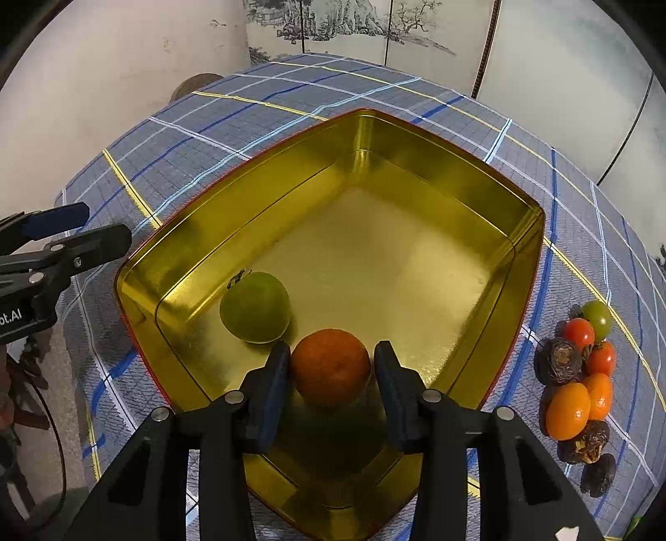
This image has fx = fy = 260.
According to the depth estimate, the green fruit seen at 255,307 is 12 centimeters from the camera.
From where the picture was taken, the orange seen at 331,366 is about 10 centimeters away.
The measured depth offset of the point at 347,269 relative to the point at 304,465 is 6 centimeters.
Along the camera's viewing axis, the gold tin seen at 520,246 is 16 centimeters out.
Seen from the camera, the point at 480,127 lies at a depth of 29 centimeters.
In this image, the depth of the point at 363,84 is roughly 34 centimeters.
